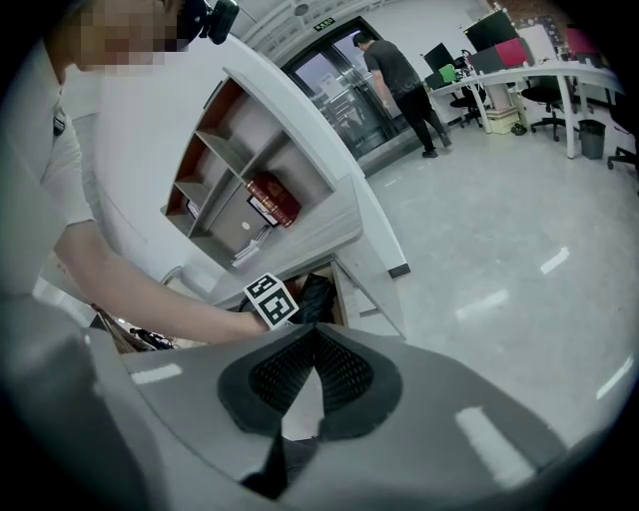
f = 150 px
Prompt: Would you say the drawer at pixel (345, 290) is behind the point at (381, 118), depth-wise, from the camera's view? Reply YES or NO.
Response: NO

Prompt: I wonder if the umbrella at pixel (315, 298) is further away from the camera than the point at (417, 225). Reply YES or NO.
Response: NO

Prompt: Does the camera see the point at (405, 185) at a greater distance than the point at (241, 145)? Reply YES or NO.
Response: YES

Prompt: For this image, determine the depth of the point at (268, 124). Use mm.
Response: 492

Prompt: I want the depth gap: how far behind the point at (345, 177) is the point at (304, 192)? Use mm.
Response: 96

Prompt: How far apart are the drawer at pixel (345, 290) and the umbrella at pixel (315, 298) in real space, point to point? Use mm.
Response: 78

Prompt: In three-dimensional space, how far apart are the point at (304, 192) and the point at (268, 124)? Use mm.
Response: 337

